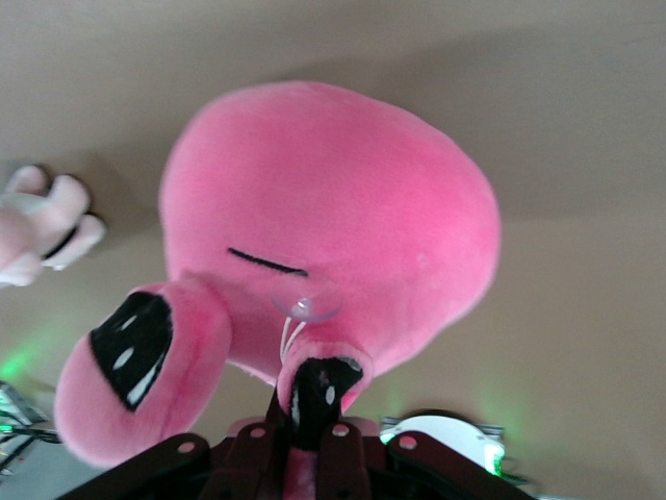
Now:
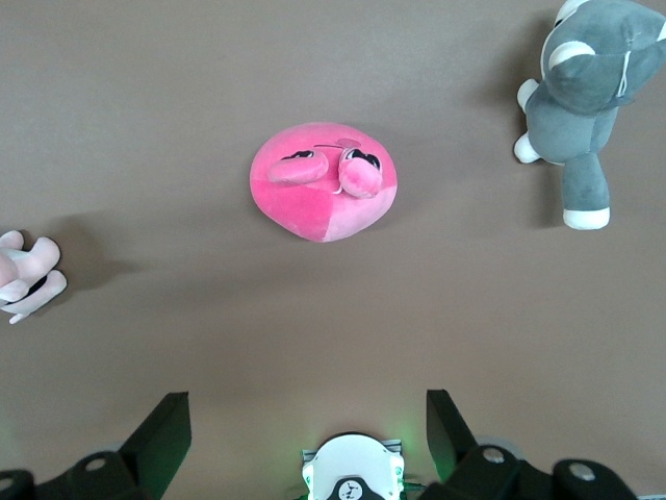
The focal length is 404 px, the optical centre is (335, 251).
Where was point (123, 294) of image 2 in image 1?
hidden
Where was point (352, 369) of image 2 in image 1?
[452, 354]
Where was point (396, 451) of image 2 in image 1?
[496, 434]
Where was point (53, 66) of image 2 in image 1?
out of view
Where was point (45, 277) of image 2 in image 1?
[75, 227]
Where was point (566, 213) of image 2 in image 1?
out of view
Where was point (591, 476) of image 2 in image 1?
on the gripper
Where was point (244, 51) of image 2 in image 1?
out of view
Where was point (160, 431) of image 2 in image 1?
on the gripper
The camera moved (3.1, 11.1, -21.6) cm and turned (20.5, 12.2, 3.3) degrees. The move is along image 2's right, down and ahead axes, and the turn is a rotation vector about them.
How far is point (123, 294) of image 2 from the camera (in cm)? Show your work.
Match in image 1: hidden, so can't triangulate
Estimated depth ≈ 65.1 cm
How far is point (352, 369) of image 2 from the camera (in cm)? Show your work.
Match in image 1: (452, 354)
Lens distortion: small
Without the rotation = (452, 354) rotated by (-20.5, -12.2, -3.3) degrees = (385, 517)
Shift in y = 517 - 369 = 148 px
Pixels from centre = 517 - 251 = 266 px
Depth = (focal length · move down - pixels from centre · move ahead) / shift = (404 · 11.1 - 266 · (-21.6)) / 148 = (4484.4 - (-5745.6)) / 148 = 10230 / 148 = 69.1 cm
